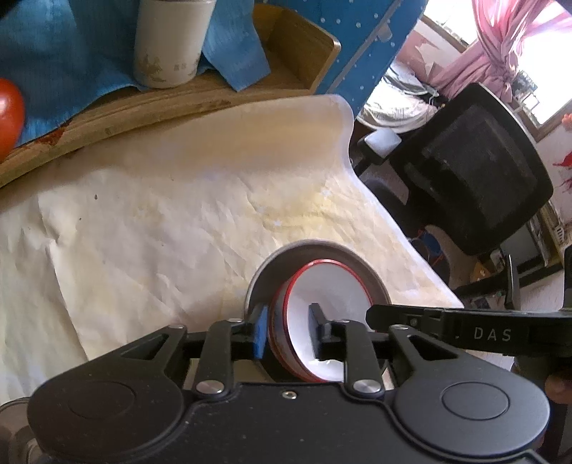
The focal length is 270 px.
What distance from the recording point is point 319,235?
0.275 m

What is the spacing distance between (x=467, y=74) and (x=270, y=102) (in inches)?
86.72

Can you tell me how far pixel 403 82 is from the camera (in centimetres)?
151.2

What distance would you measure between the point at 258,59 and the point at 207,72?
0.193 feet

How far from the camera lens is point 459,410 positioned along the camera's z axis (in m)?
0.042

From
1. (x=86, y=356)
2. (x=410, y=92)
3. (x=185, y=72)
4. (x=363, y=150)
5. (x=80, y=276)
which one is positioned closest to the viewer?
(x=86, y=356)

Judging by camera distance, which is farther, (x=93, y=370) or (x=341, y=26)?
(x=341, y=26)

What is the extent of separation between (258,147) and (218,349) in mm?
234

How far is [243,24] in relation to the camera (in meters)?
0.217

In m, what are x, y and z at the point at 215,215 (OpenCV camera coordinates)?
(-0.068, -0.029, 0.241)

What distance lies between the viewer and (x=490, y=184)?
654mm

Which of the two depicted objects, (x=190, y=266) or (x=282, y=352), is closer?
(x=282, y=352)

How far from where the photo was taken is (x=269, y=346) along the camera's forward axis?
16.3cm

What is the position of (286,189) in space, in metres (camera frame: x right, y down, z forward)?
(-0.003, -0.062, 0.287)

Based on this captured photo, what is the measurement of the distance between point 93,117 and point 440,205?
936 mm

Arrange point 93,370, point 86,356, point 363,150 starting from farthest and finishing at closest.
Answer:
point 363,150 → point 86,356 → point 93,370

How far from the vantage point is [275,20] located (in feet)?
0.835

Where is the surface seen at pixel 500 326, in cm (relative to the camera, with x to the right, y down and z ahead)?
(10.0, 3.8, 9.3)

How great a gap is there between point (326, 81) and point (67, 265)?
44.0 cm

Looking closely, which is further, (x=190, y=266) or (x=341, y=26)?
(x=341, y=26)

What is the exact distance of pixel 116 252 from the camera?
0.621ft

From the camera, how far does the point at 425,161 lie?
750mm

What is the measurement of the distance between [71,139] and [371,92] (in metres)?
0.463
